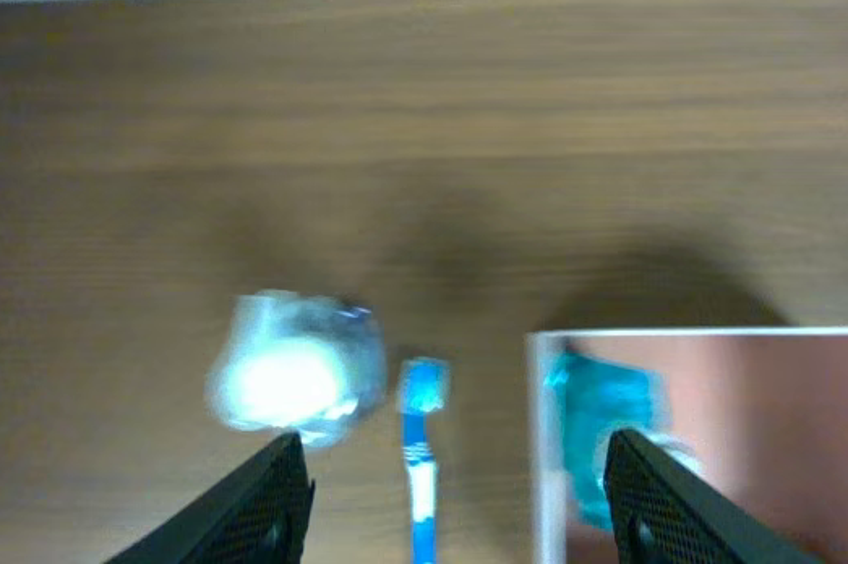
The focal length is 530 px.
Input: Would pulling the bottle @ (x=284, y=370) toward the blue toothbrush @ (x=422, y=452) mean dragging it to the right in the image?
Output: Yes
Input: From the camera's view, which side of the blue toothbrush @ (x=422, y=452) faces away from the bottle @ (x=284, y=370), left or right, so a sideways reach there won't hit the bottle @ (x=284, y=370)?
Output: Right
